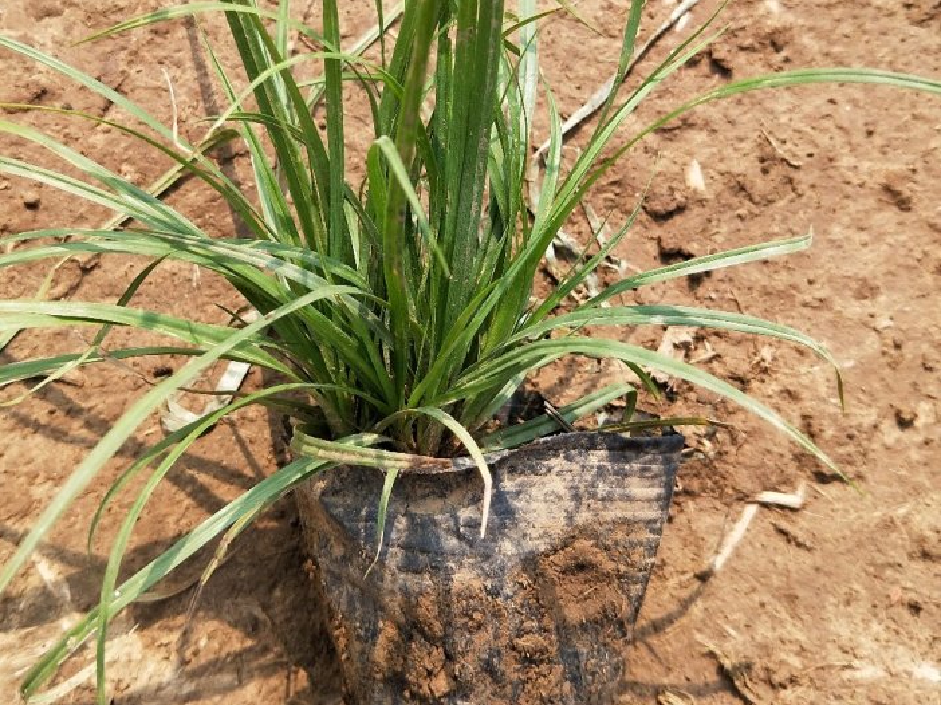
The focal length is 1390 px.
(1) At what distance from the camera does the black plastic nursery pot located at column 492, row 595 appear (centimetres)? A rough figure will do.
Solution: approximately 44 cm
